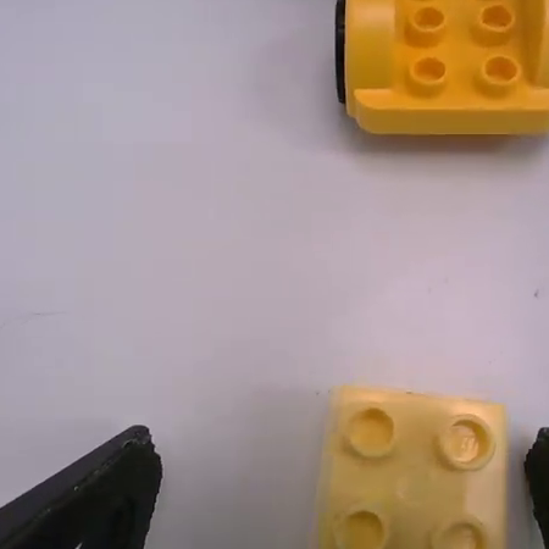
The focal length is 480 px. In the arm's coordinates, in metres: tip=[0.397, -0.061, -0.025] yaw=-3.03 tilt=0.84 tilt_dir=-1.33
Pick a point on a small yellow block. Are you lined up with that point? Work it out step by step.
Small yellow block: pixel (414, 480)
Where the gripper would land if lowered vertically: (341, 455)
Offset right in the picture ~ 0.014 m
Offset up in the picture ~ -0.005 m
Picture right, in the arm's axes = (cos(yaw), sin(yaw)) = (cos(-3.03), sin(-3.03)) = (-0.994, -0.111)
Picture up, in the arm's axes = (-sin(yaw), cos(yaw)) = (0.111, -0.994)
Move = offset right * picture right + offset up * picture up = 0.014 * (-0.994, -0.111) + (-0.005) * (0.111, -0.994) = (-0.014, 0.003) m
Target = tip + move = (0.397, -0.061) + (-0.014, 0.003) = (0.383, -0.058) m
Distance to move = sqrt((-0.014)**2 + 0.003**2) = 0.014 m
Lined up (within 0.02 m)? 0.014 < 0.02, so yes
